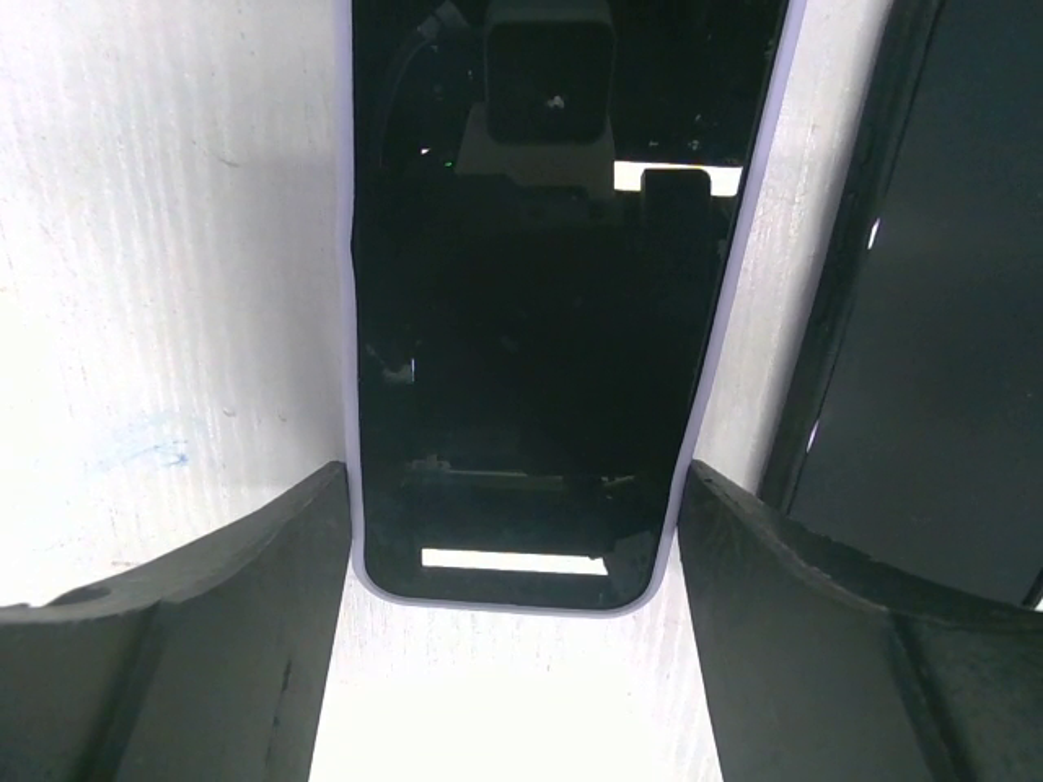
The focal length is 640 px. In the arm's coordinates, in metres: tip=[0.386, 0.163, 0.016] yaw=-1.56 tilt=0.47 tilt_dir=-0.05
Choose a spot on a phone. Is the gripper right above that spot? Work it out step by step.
Phone: at (556, 178)
Going straight down, the gripper lands at: (517, 474)
Gap right in the image: about 0.008 m
Gap up in the image: about 0.067 m
Image right, in the arm's axes = (cos(yaw), sin(yaw)) = (cos(-1.56), sin(-1.56)) = (0.011, -1.000)
Image up, in the arm's axes = (-sin(yaw), cos(yaw)) = (1.000, 0.011)
Move = gap right * image right + gap up * image up = 0.008 * (0.011, -1.000) + 0.067 * (1.000, 0.011) = (0.067, -0.007) m
Target = tip + move = (0.386, 0.163) + (0.067, -0.007) = (0.453, 0.156) m
Length of the move = sqrt(0.067^2 + (-0.007)^2) = 0.067 m
Lined up (within 0.02 m)? 0.067 >= 0.02, so no
